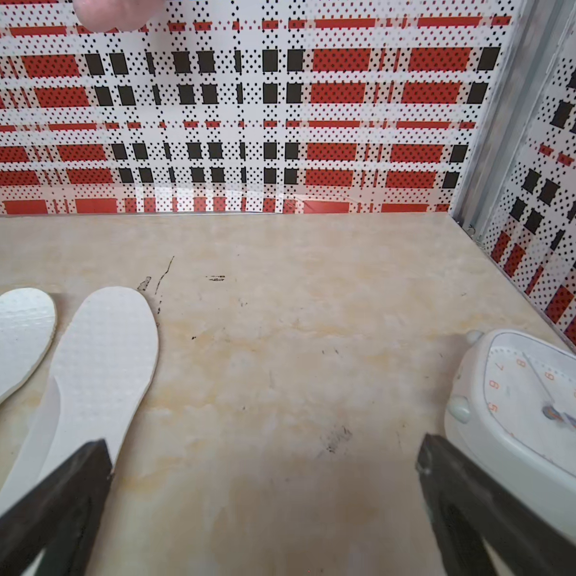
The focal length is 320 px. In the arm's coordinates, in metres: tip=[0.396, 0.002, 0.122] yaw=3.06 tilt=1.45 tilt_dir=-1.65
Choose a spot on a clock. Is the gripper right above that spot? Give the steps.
Clock: pixel (558, 424)
Where the gripper would land: below the image
Error right in the image ~ 0.154 m
Error up in the image ~ 0.052 m
Image right, in the arm's axes = (cos(yaw), sin(yaw)) = (cos(3.06), sin(3.06)) = (-0.997, 0.082)
Image up, in the arm's axes = (-sin(yaw), cos(yaw)) = (-0.082, -0.997)
Move = error right * image right + error up * image up = 0.154 * (-0.997, 0.082) + 0.052 * (-0.082, -0.997) = (-0.158, -0.039) m
New position = tip + move = (0.396, 0.002) + (-0.158, -0.039) = (0.238, -0.037) m
Distance to move = sqrt((-0.158)**2 + (-0.039)**2) = 0.163 m
Lined up (within 0.02 m)? 0.163 >= 0.02, so no
